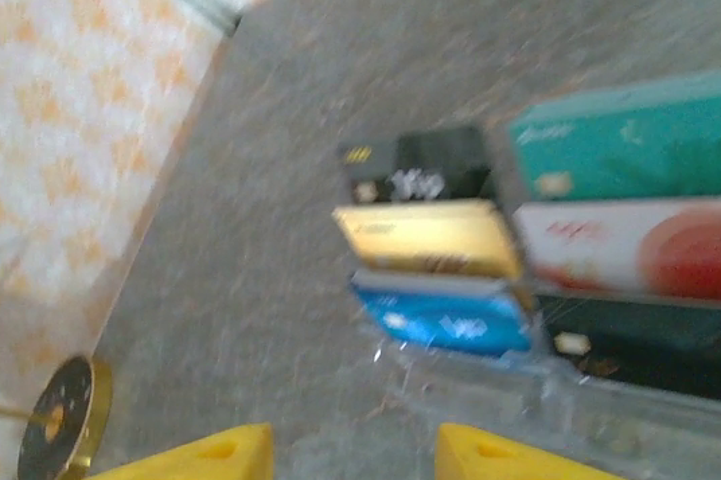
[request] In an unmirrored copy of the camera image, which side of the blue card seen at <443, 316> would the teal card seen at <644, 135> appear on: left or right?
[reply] right
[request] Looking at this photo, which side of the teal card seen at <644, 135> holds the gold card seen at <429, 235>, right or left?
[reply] left
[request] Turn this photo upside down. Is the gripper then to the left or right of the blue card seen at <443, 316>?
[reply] right
